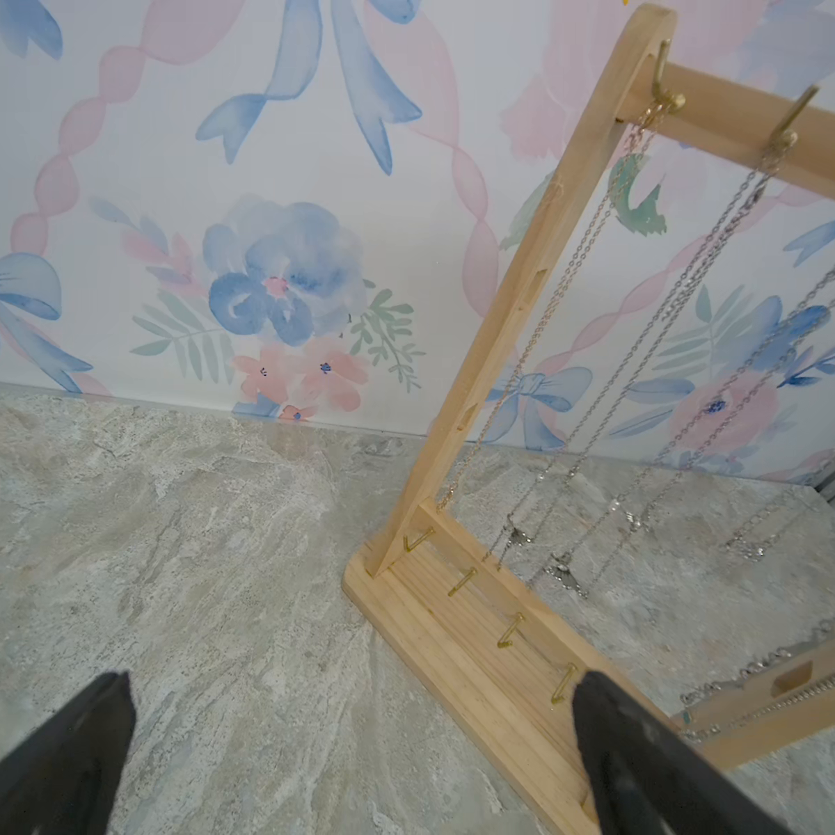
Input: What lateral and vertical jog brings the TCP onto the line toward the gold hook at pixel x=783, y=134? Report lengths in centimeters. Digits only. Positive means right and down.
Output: [18.7, -10.2]
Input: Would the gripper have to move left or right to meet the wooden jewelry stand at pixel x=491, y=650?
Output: right
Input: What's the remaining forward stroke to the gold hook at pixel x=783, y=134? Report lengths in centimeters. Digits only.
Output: 17.2
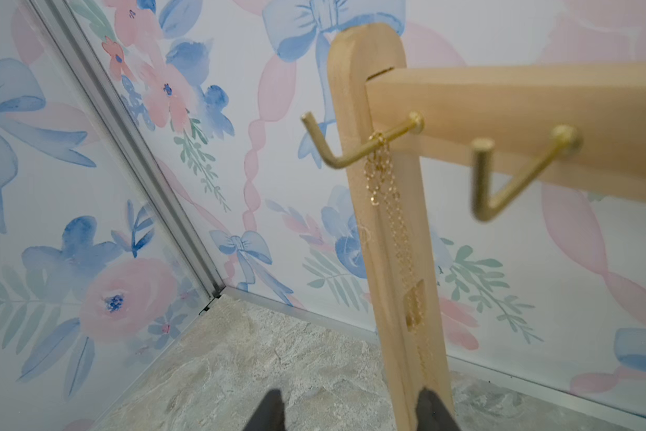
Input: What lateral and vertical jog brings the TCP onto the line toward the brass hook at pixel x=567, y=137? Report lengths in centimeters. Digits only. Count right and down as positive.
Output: [4.3, -6.8]
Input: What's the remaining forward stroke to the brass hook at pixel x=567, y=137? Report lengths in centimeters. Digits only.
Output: 0.8
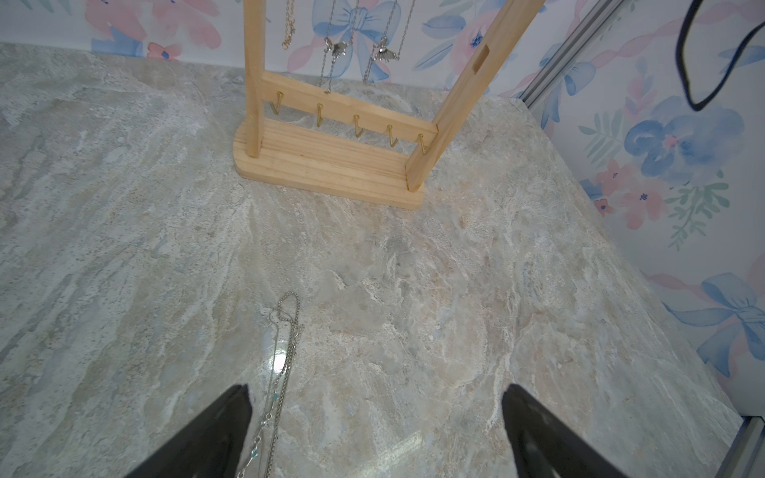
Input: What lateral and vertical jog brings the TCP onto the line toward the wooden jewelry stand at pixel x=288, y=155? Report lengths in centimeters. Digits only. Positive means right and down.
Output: [-11.0, -2.9]
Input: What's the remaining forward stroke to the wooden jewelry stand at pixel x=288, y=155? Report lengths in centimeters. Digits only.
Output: 28.1
